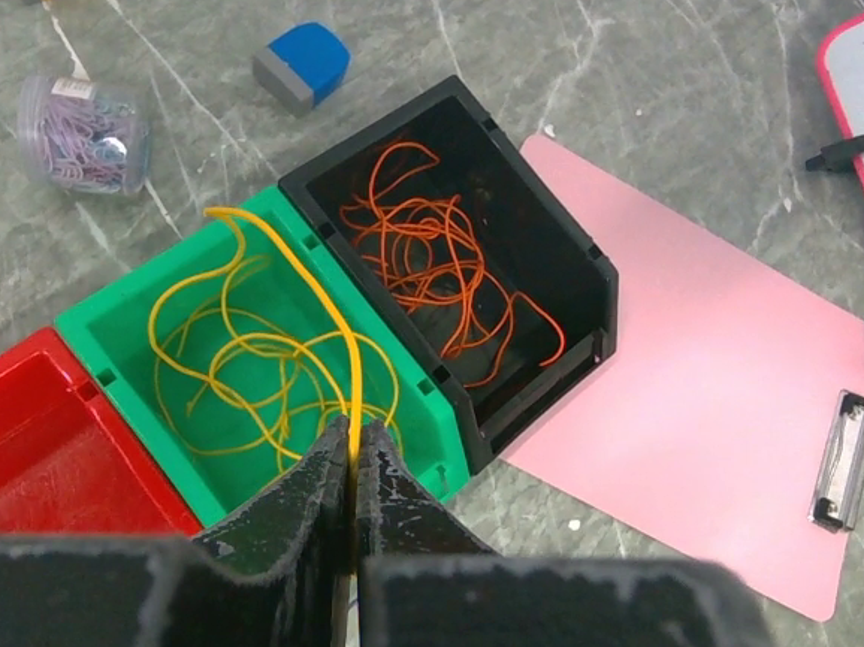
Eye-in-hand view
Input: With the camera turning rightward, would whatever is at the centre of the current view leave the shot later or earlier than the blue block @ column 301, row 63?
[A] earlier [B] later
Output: [B]
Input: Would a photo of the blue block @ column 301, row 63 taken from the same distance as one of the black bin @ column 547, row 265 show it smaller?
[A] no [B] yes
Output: [B]
